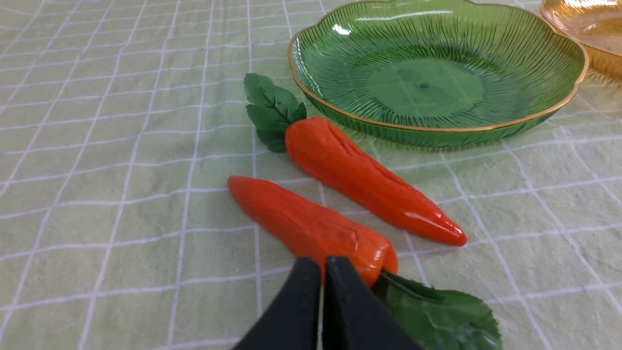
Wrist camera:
> Relative to the camera, is point (226, 120) farther off than point (133, 200)?
Yes
> What's the camera depth reading for point (121, 183), in inches? Leave out the unit.
12.9
> Judging by depth only, is point (533, 137) nearer to the viewer than point (242, 43)?
Yes
> Is the camera more than 8in away from point (241, 69)?
Yes
> Please report the distance between the lens and point (517, 88). Report lengths in inches. Leave out the unit.
15.5
